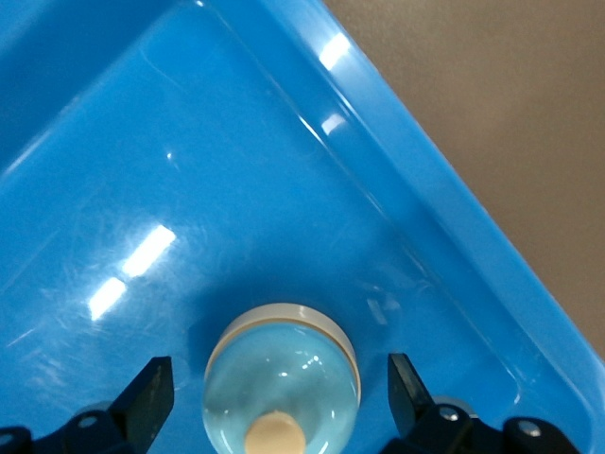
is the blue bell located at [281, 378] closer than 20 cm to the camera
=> Yes.
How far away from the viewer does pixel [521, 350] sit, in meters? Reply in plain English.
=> Looking through the camera, pixel [521, 350] is about 0.139 m away.
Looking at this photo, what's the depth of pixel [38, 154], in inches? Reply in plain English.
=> Looking through the camera, pixel [38, 154] is about 5.8 in away.
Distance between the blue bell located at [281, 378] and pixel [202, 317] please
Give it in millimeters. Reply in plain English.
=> A straight line from the blue bell located at [281, 378] to pixel [202, 317] would be 50 mm long.
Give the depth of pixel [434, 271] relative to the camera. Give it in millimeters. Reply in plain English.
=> Pixel [434, 271] lies at roughly 151 mm from the camera.
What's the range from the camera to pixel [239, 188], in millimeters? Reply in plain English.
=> The distance between the lens and pixel [239, 188] is 149 mm.
